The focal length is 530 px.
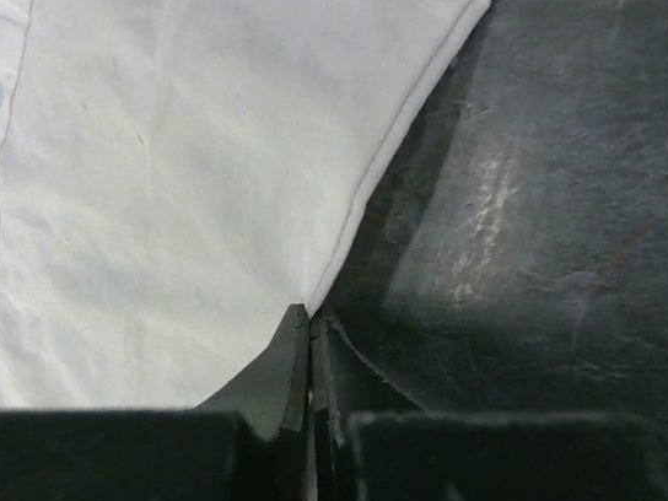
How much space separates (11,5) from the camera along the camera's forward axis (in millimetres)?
237

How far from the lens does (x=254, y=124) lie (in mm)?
158

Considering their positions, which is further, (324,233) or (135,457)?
(324,233)

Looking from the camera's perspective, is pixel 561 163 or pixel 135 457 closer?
pixel 135 457

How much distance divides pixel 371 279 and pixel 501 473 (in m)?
0.112

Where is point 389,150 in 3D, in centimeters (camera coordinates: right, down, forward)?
(1.4, -2.5, 13.4)

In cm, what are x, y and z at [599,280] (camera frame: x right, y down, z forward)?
(5.4, 0.6, 10.9)

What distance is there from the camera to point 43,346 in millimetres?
243

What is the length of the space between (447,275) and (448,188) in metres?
0.021

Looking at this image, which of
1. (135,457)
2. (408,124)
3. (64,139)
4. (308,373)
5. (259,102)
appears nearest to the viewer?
(135,457)

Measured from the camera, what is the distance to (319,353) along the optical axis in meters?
0.106

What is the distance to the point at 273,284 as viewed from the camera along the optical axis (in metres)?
0.159

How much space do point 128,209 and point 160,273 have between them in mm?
29

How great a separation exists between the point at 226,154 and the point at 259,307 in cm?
4.9

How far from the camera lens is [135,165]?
7.54 inches

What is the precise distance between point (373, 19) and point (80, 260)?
6.17 inches

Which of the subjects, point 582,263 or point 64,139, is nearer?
point 582,263

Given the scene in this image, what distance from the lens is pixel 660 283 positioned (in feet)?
0.335

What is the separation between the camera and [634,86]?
10.3 cm

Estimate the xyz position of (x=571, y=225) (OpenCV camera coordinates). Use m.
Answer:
(0.049, -0.005, 0.111)

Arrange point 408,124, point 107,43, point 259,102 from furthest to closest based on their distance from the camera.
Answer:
point 107,43 > point 259,102 > point 408,124

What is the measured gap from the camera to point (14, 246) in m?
0.254

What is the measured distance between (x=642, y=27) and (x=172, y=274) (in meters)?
0.150
